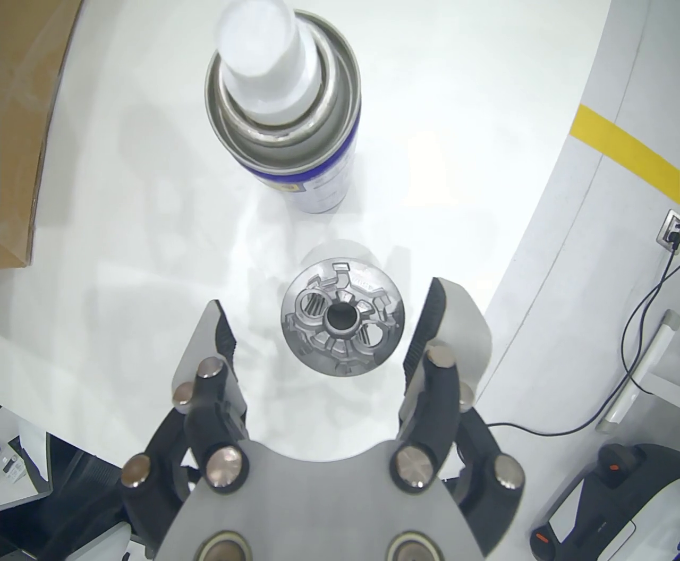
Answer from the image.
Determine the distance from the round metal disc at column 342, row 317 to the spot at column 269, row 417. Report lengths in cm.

13.1 cm.

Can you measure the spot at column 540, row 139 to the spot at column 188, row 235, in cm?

23.4 cm.

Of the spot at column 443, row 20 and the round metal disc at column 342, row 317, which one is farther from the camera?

The spot at column 443, row 20.

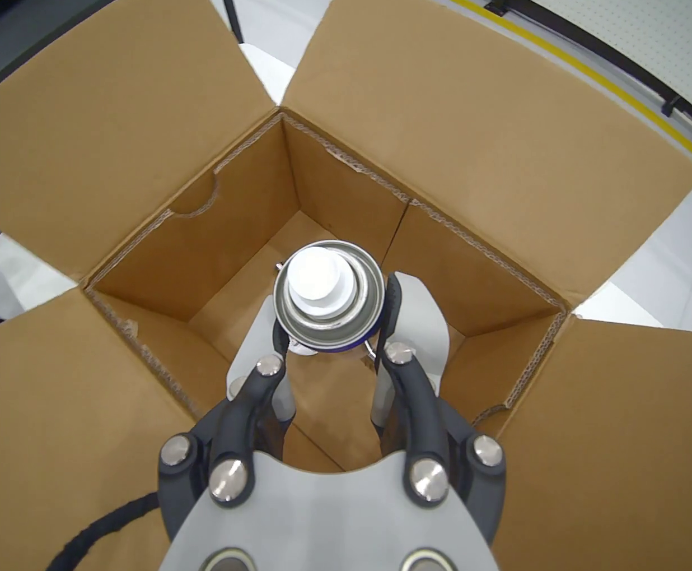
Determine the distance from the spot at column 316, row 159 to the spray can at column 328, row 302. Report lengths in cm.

21.4 cm.

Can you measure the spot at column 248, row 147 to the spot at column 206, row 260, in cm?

13.0 cm.

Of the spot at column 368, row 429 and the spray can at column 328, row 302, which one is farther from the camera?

The spot at column 368, row 429.

